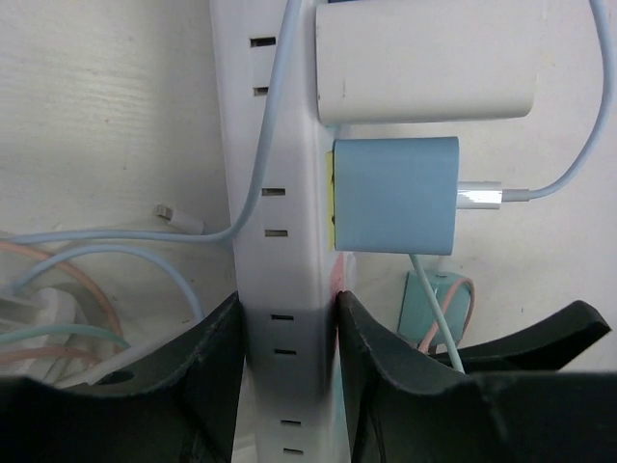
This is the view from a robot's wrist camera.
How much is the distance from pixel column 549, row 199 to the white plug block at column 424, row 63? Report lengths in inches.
11.4
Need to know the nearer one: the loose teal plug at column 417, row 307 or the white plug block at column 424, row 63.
white plug block
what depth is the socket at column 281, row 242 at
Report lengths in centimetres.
12.1
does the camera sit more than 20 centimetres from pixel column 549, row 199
yep
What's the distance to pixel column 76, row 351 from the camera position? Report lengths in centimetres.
14.9
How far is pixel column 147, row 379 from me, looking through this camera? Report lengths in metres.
0.069
